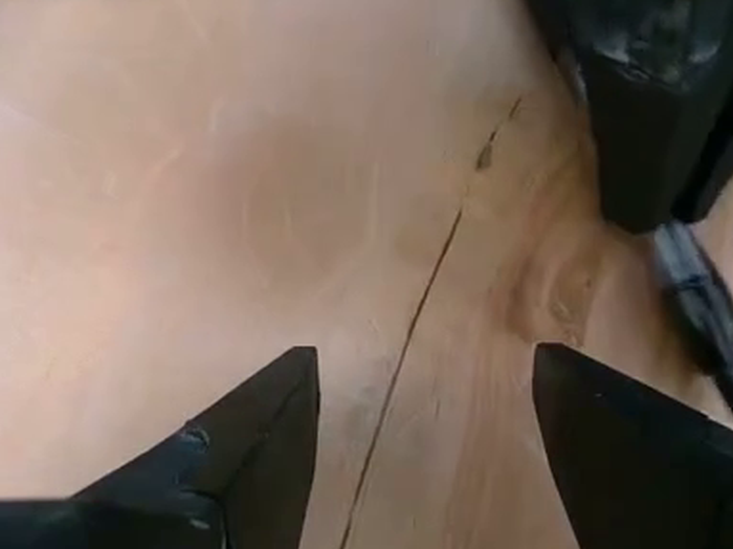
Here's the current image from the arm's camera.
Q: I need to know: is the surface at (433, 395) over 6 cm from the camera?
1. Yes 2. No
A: 1
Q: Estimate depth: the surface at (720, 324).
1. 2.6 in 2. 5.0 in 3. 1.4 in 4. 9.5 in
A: 2
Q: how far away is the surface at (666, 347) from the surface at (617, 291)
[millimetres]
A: 15 mm
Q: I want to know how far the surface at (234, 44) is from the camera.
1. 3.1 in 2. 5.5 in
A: 2
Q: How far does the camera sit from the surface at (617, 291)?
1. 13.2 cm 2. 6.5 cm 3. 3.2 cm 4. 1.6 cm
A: 1
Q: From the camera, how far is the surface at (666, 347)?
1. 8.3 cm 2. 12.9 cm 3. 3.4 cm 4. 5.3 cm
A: 2
